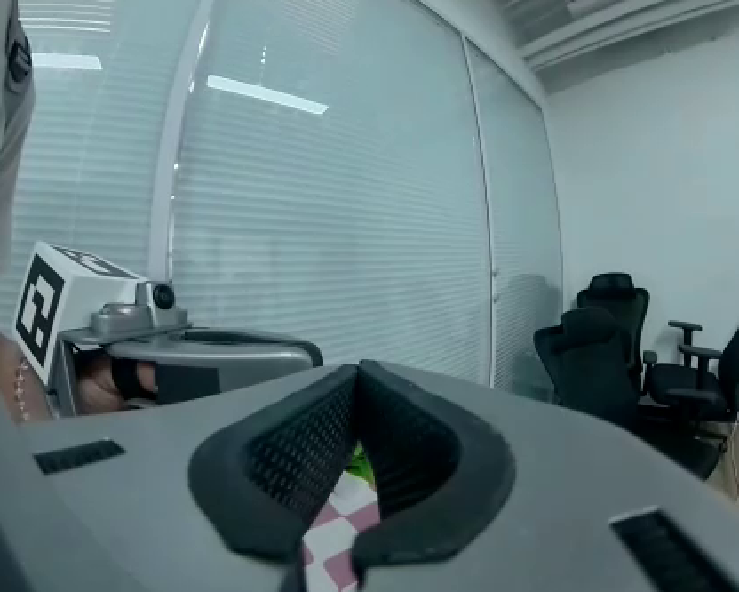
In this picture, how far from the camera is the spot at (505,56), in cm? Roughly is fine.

The camera is 119cm from the spot at (505,56).

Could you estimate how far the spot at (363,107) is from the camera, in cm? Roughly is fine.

Roughly 64cm.

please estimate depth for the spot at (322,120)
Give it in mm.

I'd estimate 570mm.

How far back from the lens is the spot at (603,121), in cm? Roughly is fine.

Maybe 137cm.

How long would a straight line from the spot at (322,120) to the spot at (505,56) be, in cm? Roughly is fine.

Roughly 161cm.

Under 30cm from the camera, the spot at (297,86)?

No.

